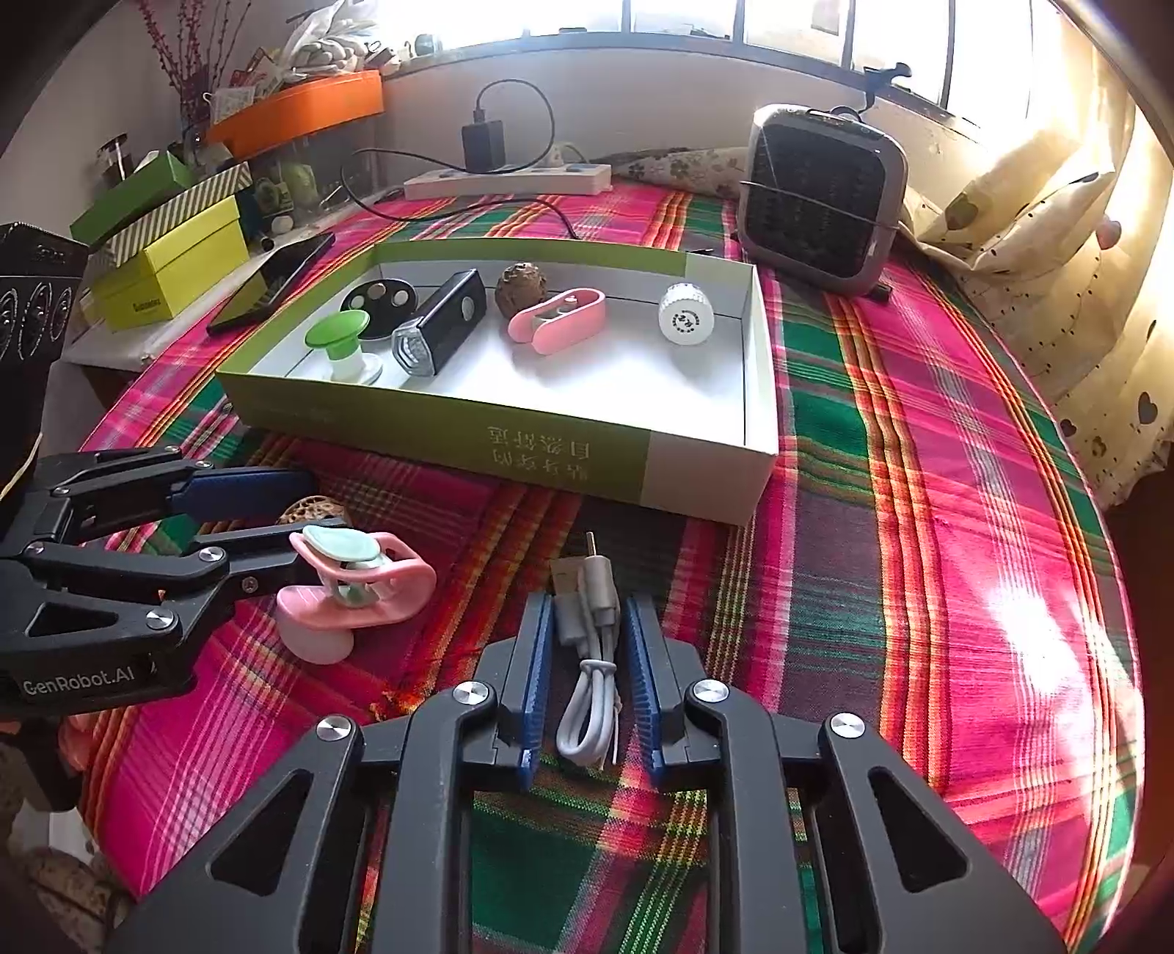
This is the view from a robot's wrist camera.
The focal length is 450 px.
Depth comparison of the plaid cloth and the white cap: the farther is the white cap.
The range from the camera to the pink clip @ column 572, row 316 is 201 mm.
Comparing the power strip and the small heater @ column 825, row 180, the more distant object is the power strip.
